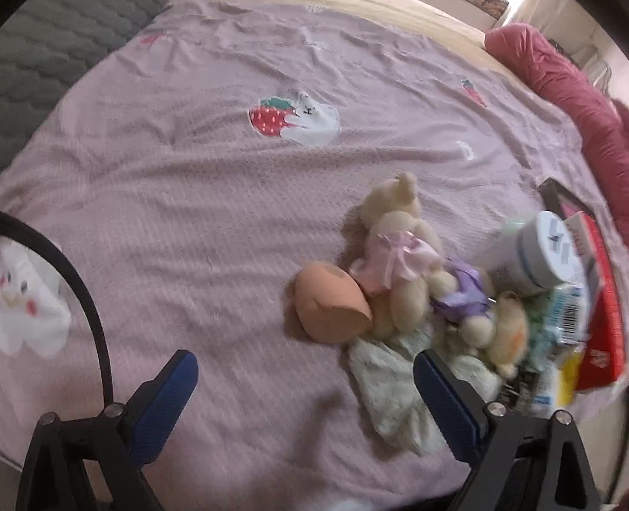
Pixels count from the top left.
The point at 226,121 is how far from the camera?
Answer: 9 in.
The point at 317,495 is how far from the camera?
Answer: 5 in.
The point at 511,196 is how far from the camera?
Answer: 11 in.
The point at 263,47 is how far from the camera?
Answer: 12 in.
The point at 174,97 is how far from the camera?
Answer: 9 in.
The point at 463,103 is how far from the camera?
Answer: 14 in.
